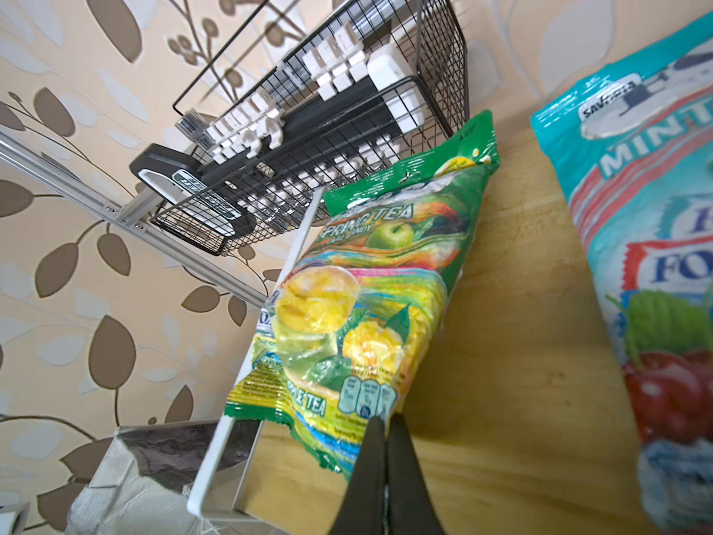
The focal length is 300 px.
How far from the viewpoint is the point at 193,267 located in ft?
2.903

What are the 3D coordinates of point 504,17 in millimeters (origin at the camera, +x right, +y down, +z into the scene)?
(142, -225, 268)

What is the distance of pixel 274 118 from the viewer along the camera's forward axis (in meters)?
0.240

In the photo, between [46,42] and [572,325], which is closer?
[572,325]

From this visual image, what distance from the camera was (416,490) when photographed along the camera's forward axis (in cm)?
6.7

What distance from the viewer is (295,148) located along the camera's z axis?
0.833 feet

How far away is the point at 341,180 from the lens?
274mm

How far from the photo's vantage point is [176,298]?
855 millimetres

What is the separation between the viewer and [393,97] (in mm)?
187

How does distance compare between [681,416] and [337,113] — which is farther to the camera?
[337,113]

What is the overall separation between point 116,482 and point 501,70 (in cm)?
62.2

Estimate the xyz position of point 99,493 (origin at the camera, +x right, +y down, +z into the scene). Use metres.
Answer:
(-0.292, 0.242, 0.385)

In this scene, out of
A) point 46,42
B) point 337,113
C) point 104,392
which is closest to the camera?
point 337,113

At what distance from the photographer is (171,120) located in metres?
0.498

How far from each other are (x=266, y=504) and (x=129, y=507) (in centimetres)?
38.2

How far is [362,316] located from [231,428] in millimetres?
100

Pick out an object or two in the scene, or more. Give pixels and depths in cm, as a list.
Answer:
- light blue packet (690, 208): 6.9 cm
- wooden shelf (505, 325): 11.7 cm

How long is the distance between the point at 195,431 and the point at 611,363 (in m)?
0.475
